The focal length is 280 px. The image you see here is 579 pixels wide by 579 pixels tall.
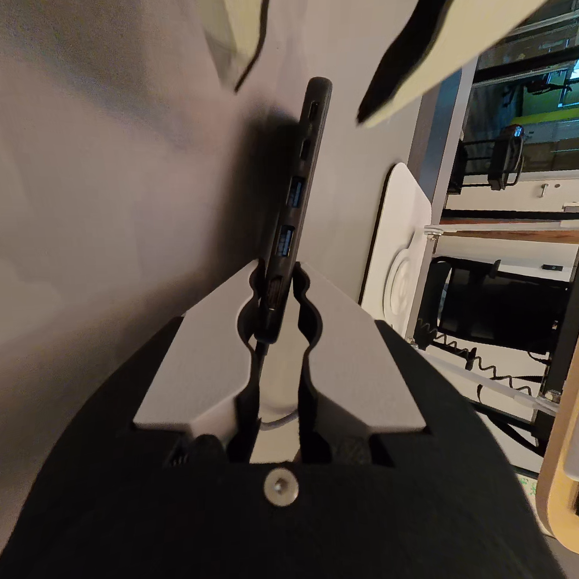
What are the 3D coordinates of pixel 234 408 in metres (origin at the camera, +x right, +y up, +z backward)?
(-0.013, -0.029, -0.068)

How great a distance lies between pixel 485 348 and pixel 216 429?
357.5 centimetres

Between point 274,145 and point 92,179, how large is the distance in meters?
0.089

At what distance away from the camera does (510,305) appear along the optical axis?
1.708 metres

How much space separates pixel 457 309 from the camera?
1.869 metres

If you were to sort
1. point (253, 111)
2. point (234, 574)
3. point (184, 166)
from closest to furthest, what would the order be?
point (234, 574) → point (184, 166) → point (253, 111)

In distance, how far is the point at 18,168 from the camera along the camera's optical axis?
0.075 meters

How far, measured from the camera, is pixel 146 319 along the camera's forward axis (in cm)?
11.1

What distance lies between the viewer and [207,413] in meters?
0.064

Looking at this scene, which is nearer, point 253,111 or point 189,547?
point 189,547

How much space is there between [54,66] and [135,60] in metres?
0.025

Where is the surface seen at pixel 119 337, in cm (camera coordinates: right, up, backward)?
(-6.4, -1.8, -10.4)

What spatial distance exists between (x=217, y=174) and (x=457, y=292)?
2054 millimetres

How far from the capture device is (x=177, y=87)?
4.09 inches

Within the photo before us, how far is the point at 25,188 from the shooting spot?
0.077 meters

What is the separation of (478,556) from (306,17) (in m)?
0.208

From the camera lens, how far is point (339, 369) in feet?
0.253

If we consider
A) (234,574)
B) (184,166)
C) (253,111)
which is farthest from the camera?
(253,111)

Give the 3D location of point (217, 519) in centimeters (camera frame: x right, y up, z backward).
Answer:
(-1.2, -3.7, -4.5)

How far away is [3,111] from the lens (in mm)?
71

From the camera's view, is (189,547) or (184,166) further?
(184,166)

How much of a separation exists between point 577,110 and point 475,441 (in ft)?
20.515
